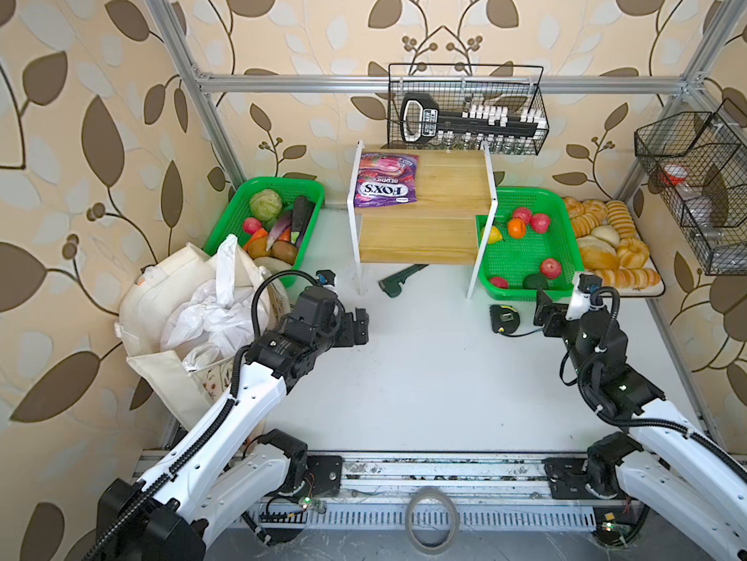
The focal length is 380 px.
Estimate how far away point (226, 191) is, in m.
1.14
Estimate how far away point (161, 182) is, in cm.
84.0
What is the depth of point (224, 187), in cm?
112.2
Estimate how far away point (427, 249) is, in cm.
91.0
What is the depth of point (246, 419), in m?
0.47
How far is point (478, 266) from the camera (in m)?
0.90
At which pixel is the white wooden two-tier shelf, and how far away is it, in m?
(404, 206), 0.764 m
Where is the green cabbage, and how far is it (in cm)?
(265, 204), 112.5 cm
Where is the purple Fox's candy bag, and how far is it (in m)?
(378, 182), 0.780 m
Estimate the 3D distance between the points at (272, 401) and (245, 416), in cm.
4.7
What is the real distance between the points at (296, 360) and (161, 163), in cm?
59.1
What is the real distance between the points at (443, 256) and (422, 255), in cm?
5.1
